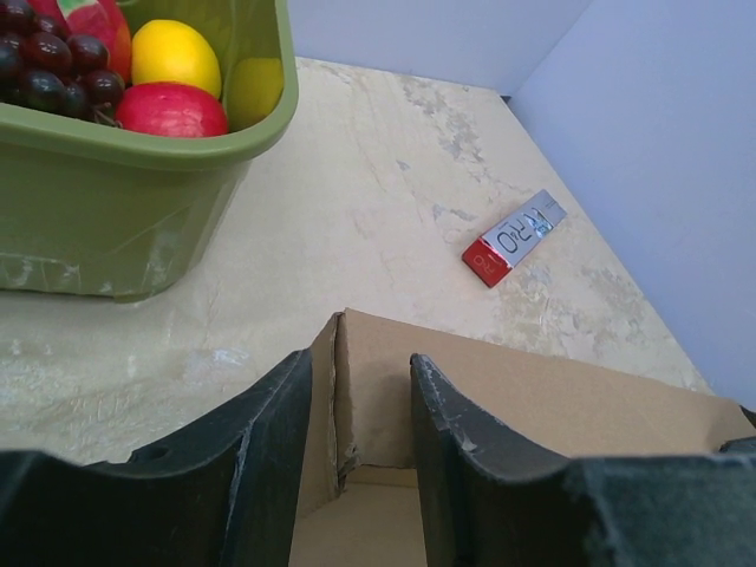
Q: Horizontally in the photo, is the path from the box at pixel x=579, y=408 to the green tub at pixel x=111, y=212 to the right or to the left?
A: Left
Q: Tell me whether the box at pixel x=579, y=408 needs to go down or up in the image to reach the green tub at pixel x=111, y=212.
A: Up
